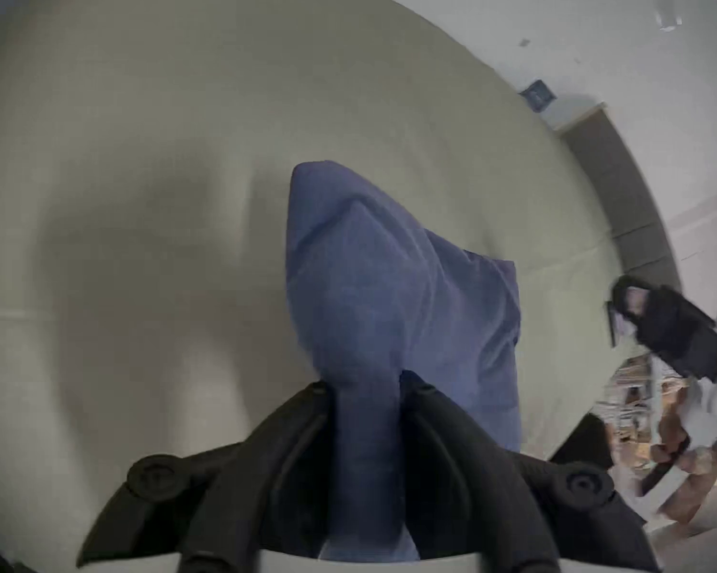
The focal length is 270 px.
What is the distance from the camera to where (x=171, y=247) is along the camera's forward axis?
151mm

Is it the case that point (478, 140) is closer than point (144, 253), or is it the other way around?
point (144, 253)

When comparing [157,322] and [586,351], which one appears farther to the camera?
[586,351]

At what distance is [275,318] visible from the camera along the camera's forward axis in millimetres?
178

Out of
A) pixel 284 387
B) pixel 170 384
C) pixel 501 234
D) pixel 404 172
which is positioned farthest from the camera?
pixel 501 234

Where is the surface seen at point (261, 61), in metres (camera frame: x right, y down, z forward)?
(-0.109, -0.237, 0.211)

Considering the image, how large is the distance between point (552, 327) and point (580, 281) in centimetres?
26.0

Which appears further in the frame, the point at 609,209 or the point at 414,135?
the point at 609,209

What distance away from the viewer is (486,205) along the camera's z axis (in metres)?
0.341

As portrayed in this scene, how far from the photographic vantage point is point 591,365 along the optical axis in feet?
1.467

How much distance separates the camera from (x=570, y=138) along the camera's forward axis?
0.973m

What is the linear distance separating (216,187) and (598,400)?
810 mm

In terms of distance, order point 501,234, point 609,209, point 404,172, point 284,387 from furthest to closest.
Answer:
point 609,209 → point 501,234 → point 404,172 → point 284,387

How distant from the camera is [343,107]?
251mm

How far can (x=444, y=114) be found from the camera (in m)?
0.361

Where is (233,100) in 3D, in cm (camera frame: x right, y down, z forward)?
(-11.6, -16.3, 18.9)

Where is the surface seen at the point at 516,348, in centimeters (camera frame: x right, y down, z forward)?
(19.7, 8.2, 30.1)

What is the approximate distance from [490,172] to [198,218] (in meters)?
0.411

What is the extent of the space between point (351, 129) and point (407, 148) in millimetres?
75

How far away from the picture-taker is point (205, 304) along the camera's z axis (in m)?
0.157

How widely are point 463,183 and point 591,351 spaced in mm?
511

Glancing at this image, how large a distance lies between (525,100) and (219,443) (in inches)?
55.35

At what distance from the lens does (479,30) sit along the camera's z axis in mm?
615
